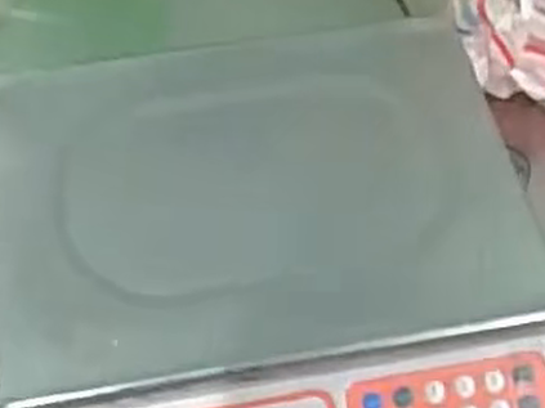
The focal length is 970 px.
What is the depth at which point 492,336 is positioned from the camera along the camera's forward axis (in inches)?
22.29

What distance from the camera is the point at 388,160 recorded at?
59.2 centimetres

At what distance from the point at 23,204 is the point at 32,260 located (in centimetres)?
3.7

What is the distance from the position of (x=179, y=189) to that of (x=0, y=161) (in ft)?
0.372

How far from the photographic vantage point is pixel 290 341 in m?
0.555

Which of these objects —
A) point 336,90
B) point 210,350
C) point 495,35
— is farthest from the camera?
point 495,35

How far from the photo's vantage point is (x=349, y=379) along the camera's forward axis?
55.7 centimetres

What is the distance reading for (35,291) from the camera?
541mm

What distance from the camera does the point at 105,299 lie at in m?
0.544

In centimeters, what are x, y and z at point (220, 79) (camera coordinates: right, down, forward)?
(-3.2, -7.8, 60.1)

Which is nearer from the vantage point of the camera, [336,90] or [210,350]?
[210,350]

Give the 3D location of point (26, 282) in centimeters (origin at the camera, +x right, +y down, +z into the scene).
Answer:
(-13.8, 4.4, 54.4)

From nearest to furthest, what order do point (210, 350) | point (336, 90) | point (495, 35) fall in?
point (210, 350) → point (336, 90) → point (495, 35)

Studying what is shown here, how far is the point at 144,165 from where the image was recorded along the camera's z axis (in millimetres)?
577

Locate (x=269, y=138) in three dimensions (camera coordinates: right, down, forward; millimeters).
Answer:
(-2, -40, 589)

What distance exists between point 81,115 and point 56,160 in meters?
0.032

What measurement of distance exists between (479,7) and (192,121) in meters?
0.253

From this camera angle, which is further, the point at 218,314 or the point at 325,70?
the point at 325,70

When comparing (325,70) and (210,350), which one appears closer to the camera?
(210,350)

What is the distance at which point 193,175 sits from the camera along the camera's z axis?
0.580 m

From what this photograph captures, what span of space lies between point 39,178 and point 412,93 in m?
0.238

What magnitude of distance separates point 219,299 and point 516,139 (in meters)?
0.335

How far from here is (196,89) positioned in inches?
23.54
